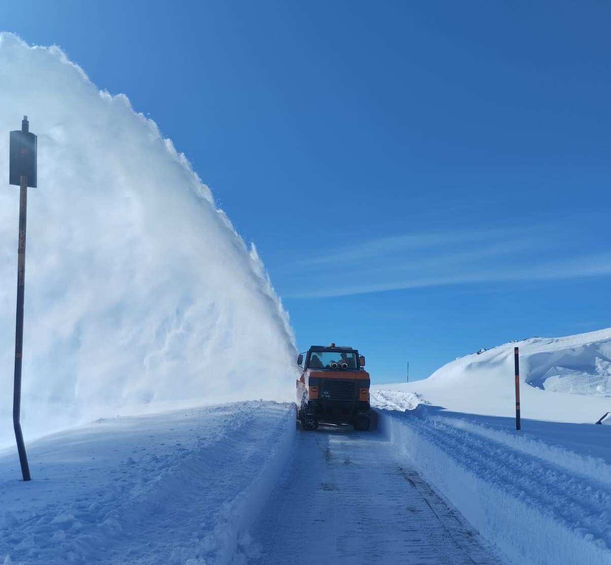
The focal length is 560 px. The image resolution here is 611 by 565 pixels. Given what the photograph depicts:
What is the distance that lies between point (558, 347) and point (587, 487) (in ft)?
148

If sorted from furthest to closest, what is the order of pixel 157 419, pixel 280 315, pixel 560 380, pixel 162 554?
pixel 560 380 → pixel 280 315 → pixel 157 419 → pixel 162 554

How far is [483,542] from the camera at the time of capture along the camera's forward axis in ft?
18.7

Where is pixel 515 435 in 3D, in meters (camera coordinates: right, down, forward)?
(3.73, 2.71, 9.92)

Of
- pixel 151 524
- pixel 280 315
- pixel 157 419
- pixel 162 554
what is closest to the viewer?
pixel 162 554

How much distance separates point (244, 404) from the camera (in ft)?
58.2

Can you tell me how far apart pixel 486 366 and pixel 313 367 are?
34118mm

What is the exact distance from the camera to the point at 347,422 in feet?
52.5

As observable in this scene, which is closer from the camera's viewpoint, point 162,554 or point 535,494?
point 162,554

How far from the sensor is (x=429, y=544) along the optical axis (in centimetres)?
559

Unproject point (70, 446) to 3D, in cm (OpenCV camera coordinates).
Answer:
(-397, 277, 944)

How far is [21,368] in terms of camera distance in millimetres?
7344

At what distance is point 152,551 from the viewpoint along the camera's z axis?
4461 mm

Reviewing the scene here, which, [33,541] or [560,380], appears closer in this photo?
[33,541]

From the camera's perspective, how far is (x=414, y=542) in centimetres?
566

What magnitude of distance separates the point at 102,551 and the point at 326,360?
1275cm

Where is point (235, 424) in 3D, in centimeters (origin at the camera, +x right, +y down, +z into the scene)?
(-150, 306, 1197)

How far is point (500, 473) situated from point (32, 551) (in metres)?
5.26

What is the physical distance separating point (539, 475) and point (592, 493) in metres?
1.15

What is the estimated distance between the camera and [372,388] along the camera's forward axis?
49375mm

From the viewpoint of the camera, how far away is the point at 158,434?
1062 centimetres

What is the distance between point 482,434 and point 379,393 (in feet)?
80.8

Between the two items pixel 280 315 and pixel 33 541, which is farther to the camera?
pixel 280 315
